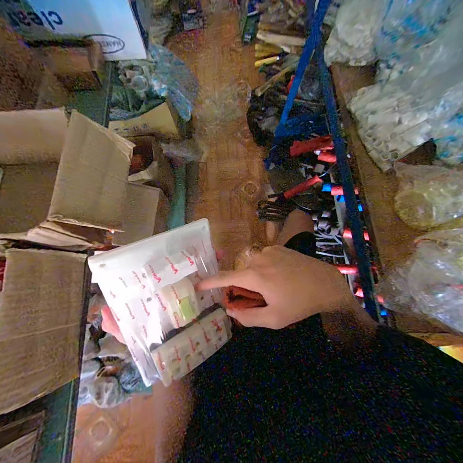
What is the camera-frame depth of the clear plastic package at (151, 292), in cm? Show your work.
Edges: (143, 239), (188, 373)
True size parallel to the image plane ≈ 17.1 cm
Apparent size = √((188 − 143)² + (373 − 239)²) = 141 px
Focal length ≈ 200 px
Distance = focal length × true size / apparent size = 200 × 17.1 / 141 = 24.3 cm
